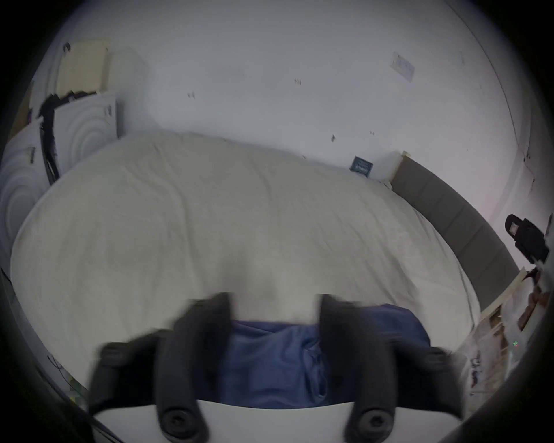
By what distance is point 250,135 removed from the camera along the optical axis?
962 mm

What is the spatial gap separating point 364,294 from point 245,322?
26.3 cm

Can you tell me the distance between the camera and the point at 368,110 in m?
0.84

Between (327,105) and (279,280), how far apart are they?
1062 millimetres

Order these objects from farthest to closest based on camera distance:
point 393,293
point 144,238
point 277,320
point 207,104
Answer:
point 207,104, point 393,293, point 144,238, point 277,320

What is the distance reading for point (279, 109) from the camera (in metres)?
0.86

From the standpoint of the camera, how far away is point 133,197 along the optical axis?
326 millimetres

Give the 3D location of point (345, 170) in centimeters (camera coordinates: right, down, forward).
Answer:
(47.7, -36.3, 105.0)

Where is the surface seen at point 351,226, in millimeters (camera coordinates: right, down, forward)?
(240, 12, 498)

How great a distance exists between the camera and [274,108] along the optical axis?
2.804 feet

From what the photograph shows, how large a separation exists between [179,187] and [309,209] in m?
0.40

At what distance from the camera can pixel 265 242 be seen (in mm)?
354

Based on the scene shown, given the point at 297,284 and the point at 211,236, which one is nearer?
the point at 297,284

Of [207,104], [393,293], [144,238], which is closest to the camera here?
[144,238]

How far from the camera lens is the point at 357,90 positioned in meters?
0.76

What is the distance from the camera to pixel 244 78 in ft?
2.36

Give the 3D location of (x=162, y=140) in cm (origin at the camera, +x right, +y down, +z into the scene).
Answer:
(-60.7, -43.1, 66.0)

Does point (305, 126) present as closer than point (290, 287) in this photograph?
No

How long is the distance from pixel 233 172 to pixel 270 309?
47.5cm

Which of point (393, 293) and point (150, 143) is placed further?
point (150, 143)

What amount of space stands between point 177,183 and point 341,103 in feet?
3.43

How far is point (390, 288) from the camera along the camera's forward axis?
0.34 meters

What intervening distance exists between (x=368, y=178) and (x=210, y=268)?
122.9cm
